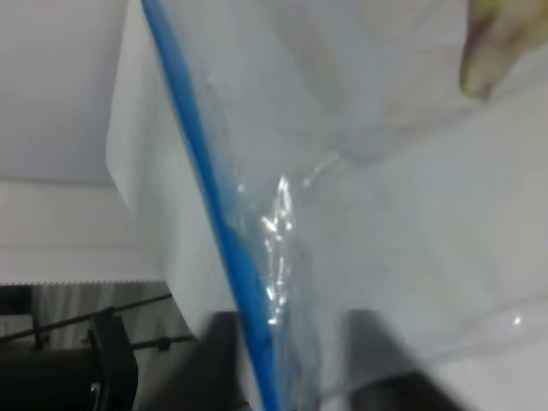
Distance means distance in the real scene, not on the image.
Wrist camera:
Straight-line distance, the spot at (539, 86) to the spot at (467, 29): 4.9 centimeters.
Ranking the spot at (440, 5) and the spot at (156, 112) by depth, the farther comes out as the spot at (156, 112).
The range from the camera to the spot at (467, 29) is 29.0 centimeters.
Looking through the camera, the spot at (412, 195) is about 32.1 centimeters away.
